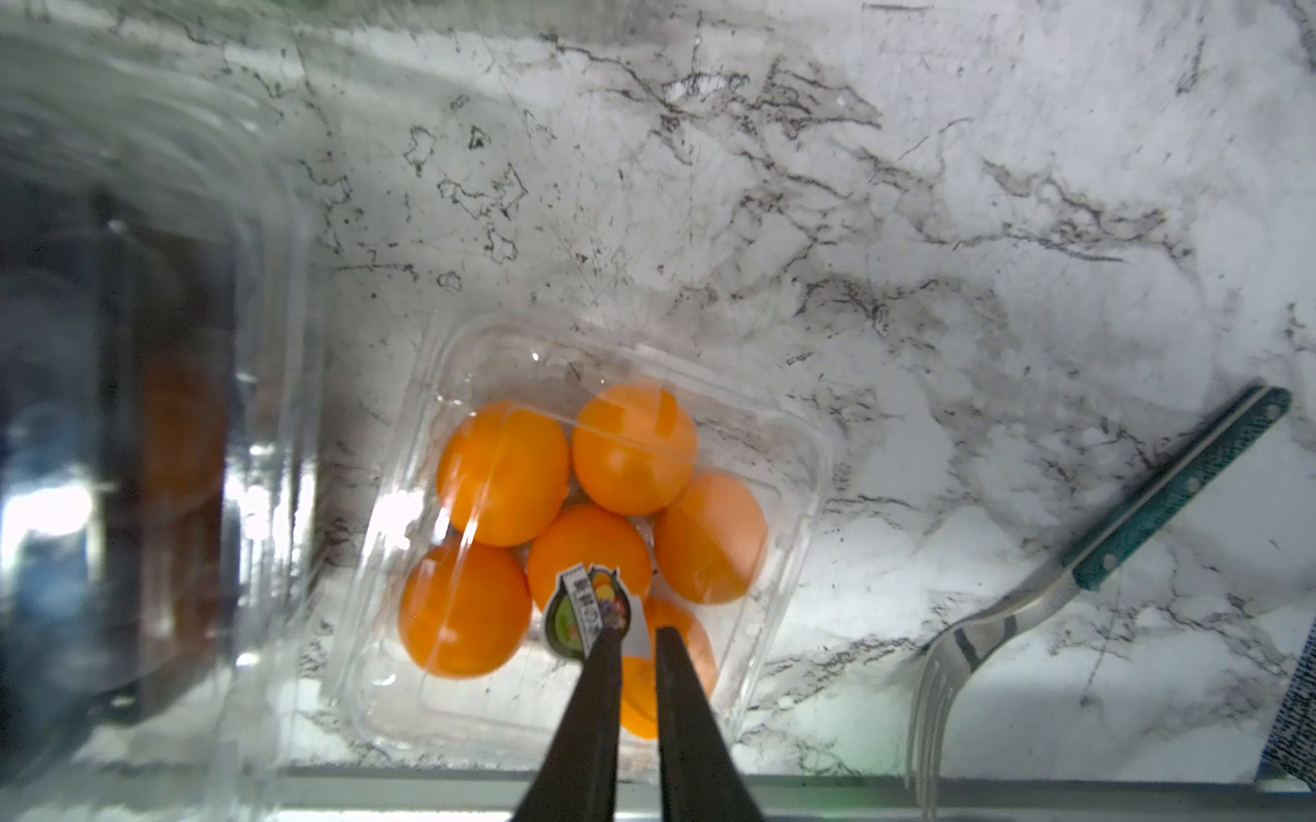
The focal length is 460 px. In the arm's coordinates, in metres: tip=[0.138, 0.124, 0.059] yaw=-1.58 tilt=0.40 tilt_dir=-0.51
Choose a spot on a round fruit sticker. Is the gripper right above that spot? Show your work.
Round fruit sticker: at (589, 612)
Going straight down, the gripper lands at: (626, 600)
Offset right in the image ~ -0.010 m
Offset up in the image ~ 0.000 m
Image right, in the arm's axes = (cos(yaw), sin(yaw)) = (cos(-1.58), sin(-1.58)) = (-0.009, -1.000)
Image up, in the arm's axes = (-sin(yaw), cos(yaw)) = (1.000, -0.009)
Move = offset right * image right + offset up * image up = -0.010 * (-0.009, -1.000) + 0.000 * (1.000, -0.009) = (0.000, 0.010) m
Target = tip + move = (0.138, 0.124) + (0.000, 0.010) = (0.138, 0.134) m
Length of the move = sqrt(0.000**2 + 0.010**2) = 0.010 m
Lined up (within 0.02 m)? 0.010 < 0.02, so yes
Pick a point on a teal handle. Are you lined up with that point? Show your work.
Teal handle: at (1151, 510)
Going straight down, the gripper lands at: (626, 600)
Offset right in the image ~ 0.215 m
Offset up in the image ~ 0.000 m
Image right, in the arm's axes = (cos(yaw), sin(yaw)) = (cos(-1.58), sin(-1.58)) = (-0.009, -1.000)
Image up, in the arm's axes = (-sin(yaw), cos(yaw)) = (1.000, -0.009)
Move = offset right * image right + offset up * image up = 0.215 * (-0.009, -1.000) + 0.000 * (1.000, -0.009) = (-0.002, -0.215) m
Target = tip + move = (0.138, 0.124) + (-0.002, -0.215) = (0.136, -0.091) m
Length of the move = sqrt((-0.002)**2 + (-0.215)**2) = 0.215 m
Lined up (within 0.02 m)? 0.215 >= 0.02, so no
